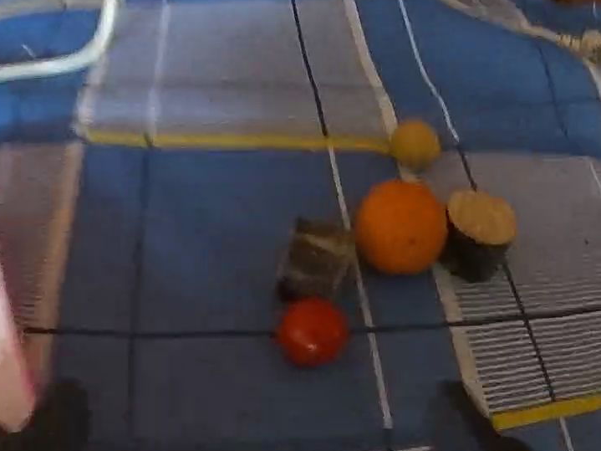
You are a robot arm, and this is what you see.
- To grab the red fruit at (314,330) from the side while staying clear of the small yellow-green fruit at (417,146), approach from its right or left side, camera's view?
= left
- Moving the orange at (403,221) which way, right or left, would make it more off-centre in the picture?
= right
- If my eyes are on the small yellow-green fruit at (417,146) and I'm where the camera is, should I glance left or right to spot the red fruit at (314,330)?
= left
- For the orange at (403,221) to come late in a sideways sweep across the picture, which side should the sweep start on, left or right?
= left
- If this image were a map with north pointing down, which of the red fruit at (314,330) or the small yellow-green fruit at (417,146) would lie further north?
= the red fruit
